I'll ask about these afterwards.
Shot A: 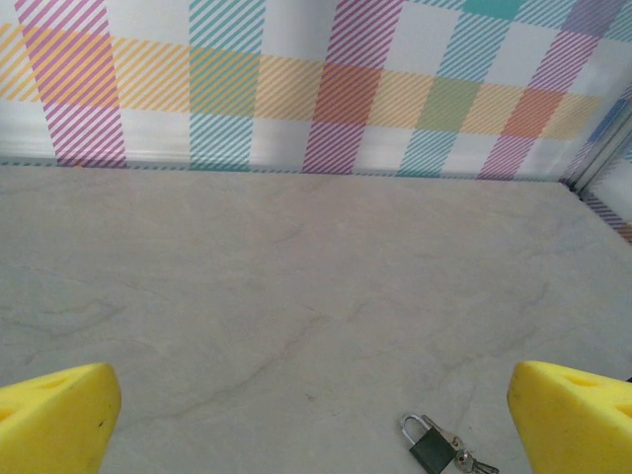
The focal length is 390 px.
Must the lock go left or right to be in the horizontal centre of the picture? Left.
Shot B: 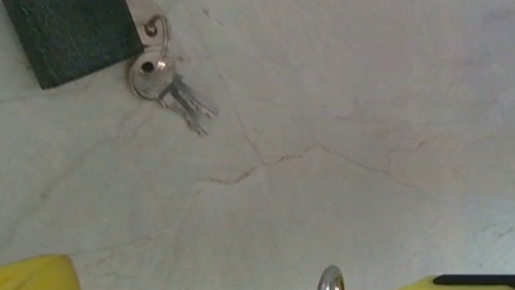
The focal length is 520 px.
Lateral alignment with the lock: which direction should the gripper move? Left.
